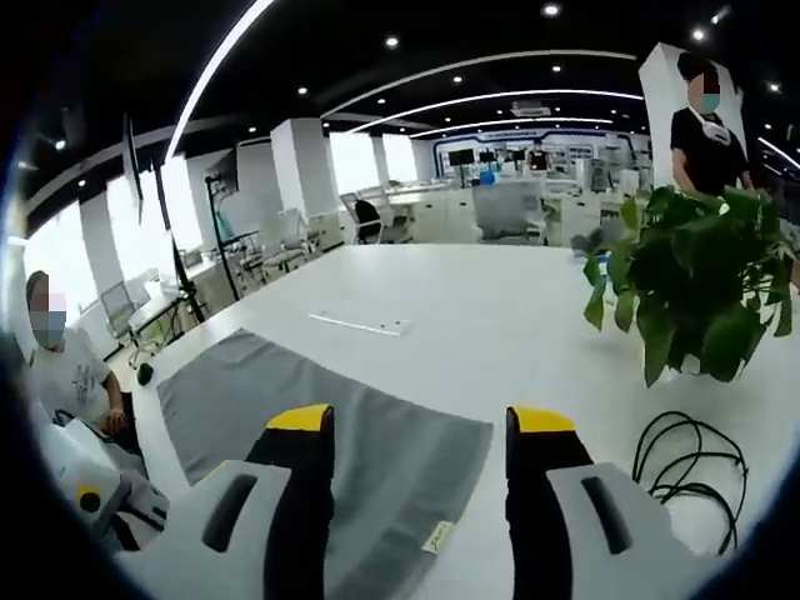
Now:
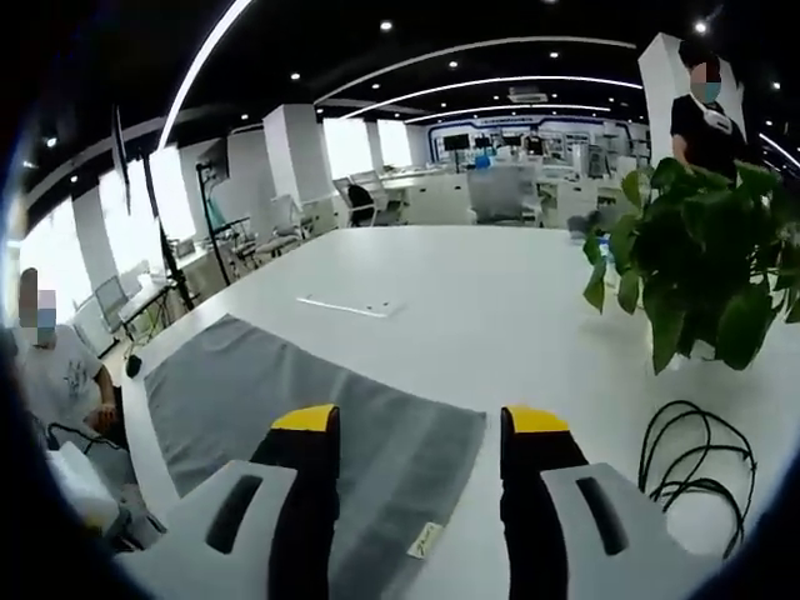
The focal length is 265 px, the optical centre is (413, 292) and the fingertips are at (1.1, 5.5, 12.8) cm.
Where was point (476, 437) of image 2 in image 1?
[484, 445]
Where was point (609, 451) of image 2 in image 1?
[609, 455]
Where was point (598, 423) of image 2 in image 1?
[596, 431]
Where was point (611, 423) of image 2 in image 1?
[608, 432]
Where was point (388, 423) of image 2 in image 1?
[403, 433]
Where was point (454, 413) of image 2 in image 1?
[464, 423]
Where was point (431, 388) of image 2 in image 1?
[442, 401]
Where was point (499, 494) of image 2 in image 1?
[504, 494]
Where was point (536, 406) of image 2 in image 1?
[541, 408]
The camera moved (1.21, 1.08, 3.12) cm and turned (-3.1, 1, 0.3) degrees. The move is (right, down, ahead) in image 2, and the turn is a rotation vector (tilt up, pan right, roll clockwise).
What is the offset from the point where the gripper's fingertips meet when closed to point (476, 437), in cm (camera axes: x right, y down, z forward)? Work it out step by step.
Match in image 1: (484, 445)
Lens distortion: too large to triangulate
Depth by eye ≈ 25.2 cm
Right of the camera ≈ 6.9 cm
Down from the camera ≈ 15.9 cm
Offset = (right, down, depth) − fingertips = (6.9, 15.9, 25.2) − (1.1, 5.5, 12.8) = (5.8, 10.4, 12.4) cm
Between the fingers? no
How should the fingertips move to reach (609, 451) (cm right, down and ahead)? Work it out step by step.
Match in image 1: (609, 455)
Lens distortion: too large to triangulate
Depth by eye ≈ 18.4 cm
Right of the camera ≈ 21.0 cm
Down from the camera ≈ 17.1 cm
Offset = (right, down, depth) − fingertips = (21.0, 17.1, 18.4) − (1.1, 5.5, 12.8) = (19.9, 11.6, 5.6) cm
Between the fingers? no
